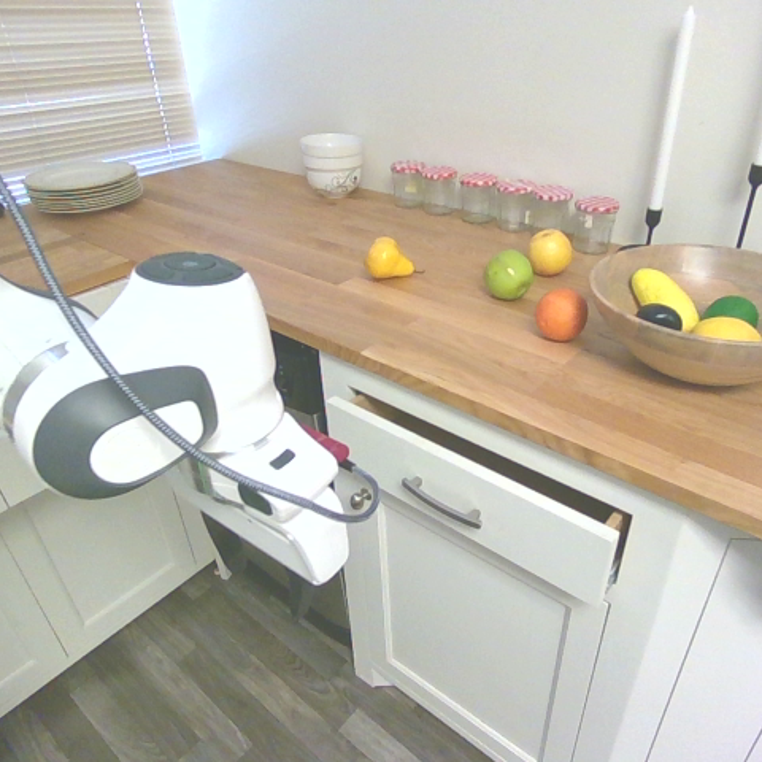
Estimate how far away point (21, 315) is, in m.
0.414
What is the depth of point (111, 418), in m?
0.353
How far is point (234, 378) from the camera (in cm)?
42.0
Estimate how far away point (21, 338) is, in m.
0.396
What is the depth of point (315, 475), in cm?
46.2
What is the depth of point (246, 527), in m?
0.518
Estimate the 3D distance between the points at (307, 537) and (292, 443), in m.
0.072
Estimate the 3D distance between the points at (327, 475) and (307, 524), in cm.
4.0
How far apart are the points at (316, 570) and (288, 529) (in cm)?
4.6
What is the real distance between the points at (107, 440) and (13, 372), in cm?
8.1
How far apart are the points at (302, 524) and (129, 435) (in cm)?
14.7
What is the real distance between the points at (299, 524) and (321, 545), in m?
0.029
